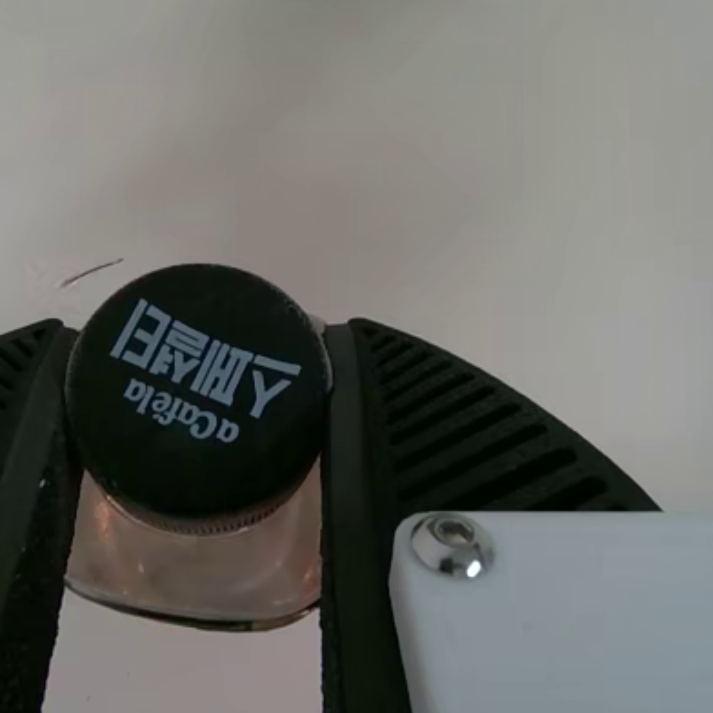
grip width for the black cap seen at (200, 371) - 0.039 m
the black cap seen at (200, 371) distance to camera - 0.105 m
